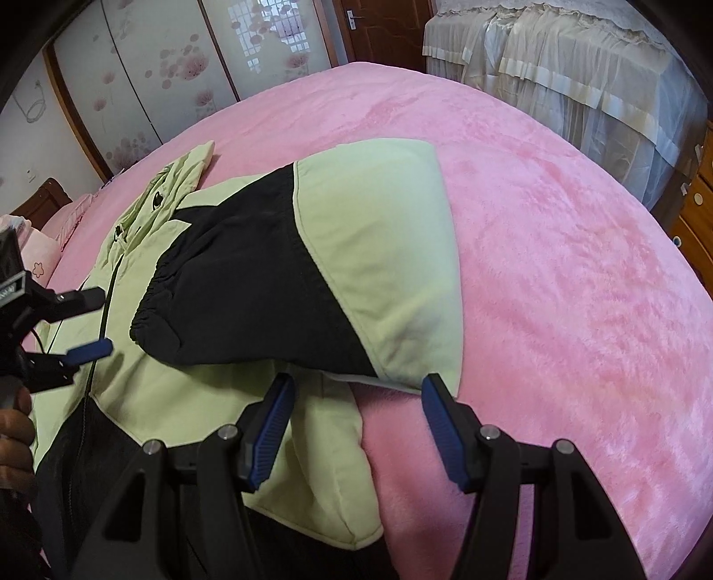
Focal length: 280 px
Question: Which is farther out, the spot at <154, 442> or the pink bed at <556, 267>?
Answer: The pink bed at <556, 267>.

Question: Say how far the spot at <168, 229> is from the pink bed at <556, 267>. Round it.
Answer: 0.40 m.

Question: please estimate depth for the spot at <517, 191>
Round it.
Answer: 0.19 m.

